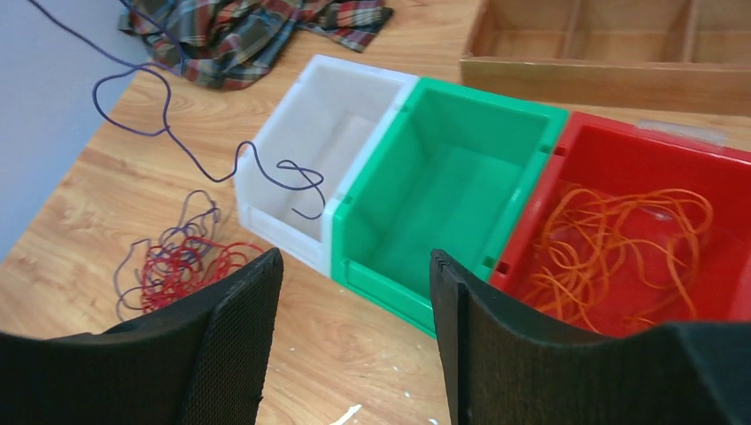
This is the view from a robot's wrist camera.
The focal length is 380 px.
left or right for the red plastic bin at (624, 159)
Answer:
Right.
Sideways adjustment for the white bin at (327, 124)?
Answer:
Left 1.7 inches.
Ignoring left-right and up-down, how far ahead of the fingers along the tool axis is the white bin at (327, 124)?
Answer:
About 10.2 inches.
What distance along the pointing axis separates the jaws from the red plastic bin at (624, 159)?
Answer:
About 4.4 inches.
